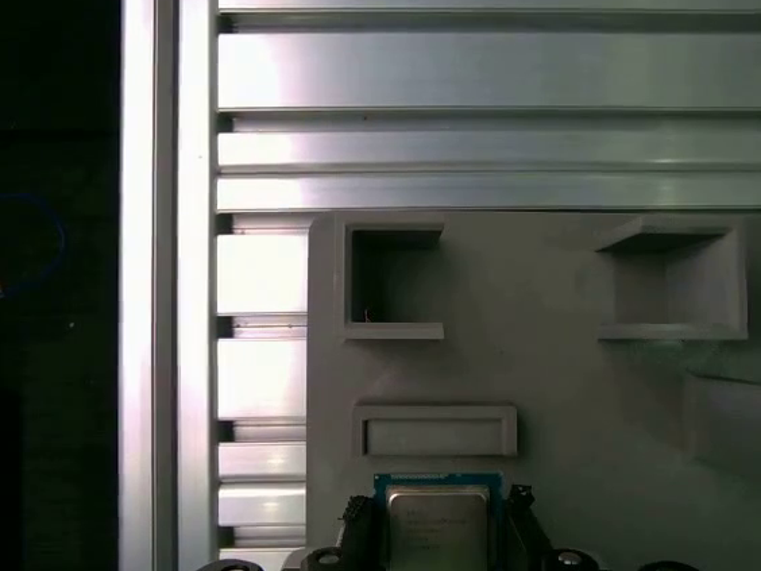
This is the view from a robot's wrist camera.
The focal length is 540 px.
- Give the 3D distance separating the grey moulded tray located at column 672, row 267 and the grey parts tray located at column 513, row 284. Use cm. Answer in JSON.
- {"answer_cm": 5.8}
- What's the depth of the grey parts tray located at column 513, row 284 in this frame (cm)? Answer in JSON.
- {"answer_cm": 20.1}
- Please work out how wide the grey moulded tray located at column 672, row 267 is. Use cm. Answer in JSON.
- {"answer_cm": 4.9}
- How far back from the lens is the grey moulded tray located at column 672, row 267 (cm)? Answer in JSON.
- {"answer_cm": 19.4}
